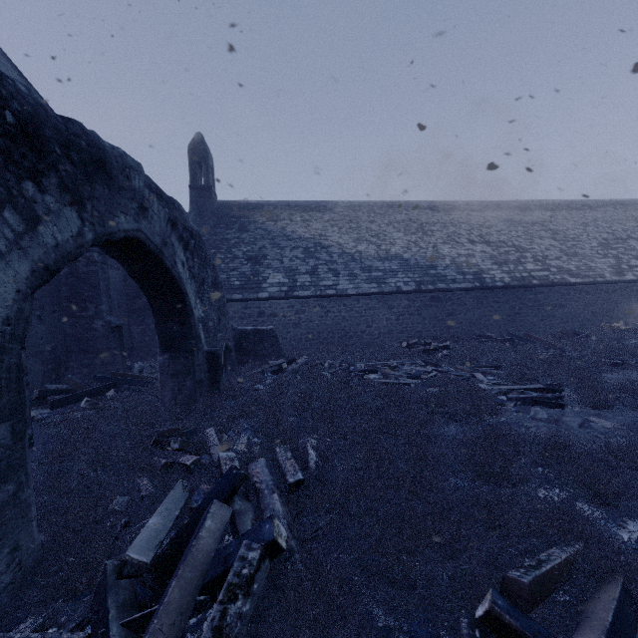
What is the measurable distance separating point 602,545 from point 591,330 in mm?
15736

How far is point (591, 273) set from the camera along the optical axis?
17016mm

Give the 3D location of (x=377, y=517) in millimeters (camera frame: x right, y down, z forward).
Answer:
(583, 1990, 3191)

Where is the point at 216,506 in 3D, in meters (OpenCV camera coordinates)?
(-0.94, 1.73, 2.94)

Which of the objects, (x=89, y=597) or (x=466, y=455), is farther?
(x=466, y=455)

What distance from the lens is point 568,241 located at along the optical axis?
1945cm

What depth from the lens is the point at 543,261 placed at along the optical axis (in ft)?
57.6

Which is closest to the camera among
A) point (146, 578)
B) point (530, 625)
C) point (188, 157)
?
point (530, 625)

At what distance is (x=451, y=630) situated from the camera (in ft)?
7.20

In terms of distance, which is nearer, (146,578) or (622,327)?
(146,578)

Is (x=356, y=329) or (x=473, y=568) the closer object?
(x=473, y=568)

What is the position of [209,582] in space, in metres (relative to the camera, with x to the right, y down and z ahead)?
(-0.88, 2.12, 2.57)

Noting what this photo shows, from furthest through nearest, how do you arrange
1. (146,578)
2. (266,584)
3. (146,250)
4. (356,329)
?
(356,329)
(146,250)
(146,578)
(266,584)

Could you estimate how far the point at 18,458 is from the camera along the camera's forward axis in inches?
105

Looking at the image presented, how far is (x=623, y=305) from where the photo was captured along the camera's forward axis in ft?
56.0

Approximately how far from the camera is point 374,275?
1572cm

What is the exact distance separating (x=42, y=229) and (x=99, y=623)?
3.34 m

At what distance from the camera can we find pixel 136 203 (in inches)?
189

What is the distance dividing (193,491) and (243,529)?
1.10m

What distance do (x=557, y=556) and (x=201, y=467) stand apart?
158 inches

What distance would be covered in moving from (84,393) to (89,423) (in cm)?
254

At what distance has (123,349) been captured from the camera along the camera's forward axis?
10.3 metres

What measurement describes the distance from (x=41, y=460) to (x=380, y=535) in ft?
16.5
